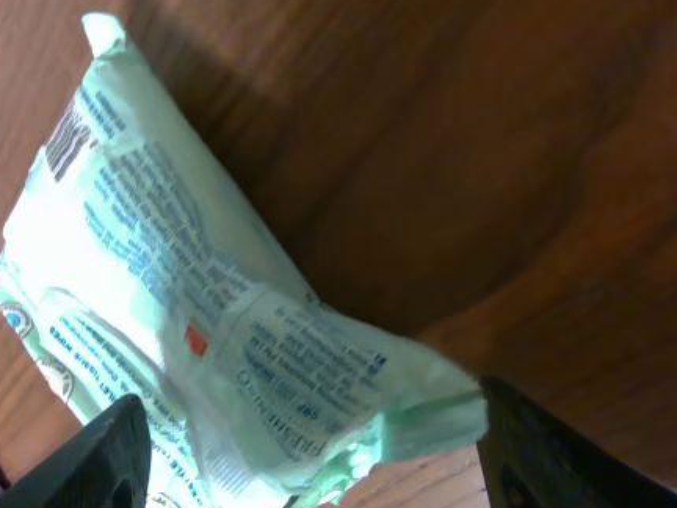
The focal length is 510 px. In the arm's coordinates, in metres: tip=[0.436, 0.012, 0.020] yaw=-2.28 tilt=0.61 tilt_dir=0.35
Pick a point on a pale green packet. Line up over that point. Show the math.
Pale green packet: at (157, 301)
Where the gripper would land: (296, 432)
Error right in the picture ≈ -0.024 m
Error up in the picture ≈ 0.024 m
Picture right, in the arm's axes = (cos(yaw), sin(yaw)) = (cos(-2.28), sin(-2.28)) = (-0.651, -0.759)
Picture up, in the arm's axes = (-sin(yaw), cos(yaw)) = (0.759, -0.651)
Move = error right × picture right + error up × picture up = -0.024 × (-0.651, -0.759) + 0.024 × (0.759, -0.651) = (0.034, 0.003) m
New position = tip + move = (0.436, 0.012) + (0.034, 0.003) = (0.470, 0.015) m
Length of the move = √(0.034² + 0.003²) = 0.034 m
Already lined up (within 0.02 m)? 0.034 ≥ 0.02, so no
